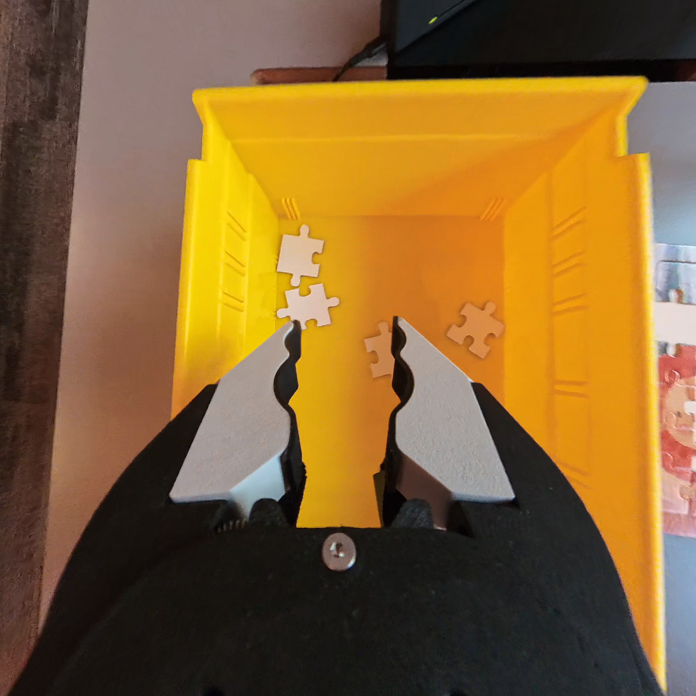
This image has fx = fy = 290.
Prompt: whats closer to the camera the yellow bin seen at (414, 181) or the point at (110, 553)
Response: The point at (110, 553)

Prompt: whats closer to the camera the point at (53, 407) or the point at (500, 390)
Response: The point at (500, 390)

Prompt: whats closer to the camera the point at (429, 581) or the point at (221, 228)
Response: The point at (429, 581)

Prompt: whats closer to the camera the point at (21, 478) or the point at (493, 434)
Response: The point at (493, 434)

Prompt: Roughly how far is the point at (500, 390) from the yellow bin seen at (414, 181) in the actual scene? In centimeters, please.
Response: 16.5 cm

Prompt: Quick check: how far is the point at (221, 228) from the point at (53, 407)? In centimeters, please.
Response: 126.4 cm

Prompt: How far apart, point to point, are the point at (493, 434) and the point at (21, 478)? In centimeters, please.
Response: 151.2 cm

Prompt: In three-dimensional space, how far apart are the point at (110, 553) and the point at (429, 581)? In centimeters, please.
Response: 5.7 cm

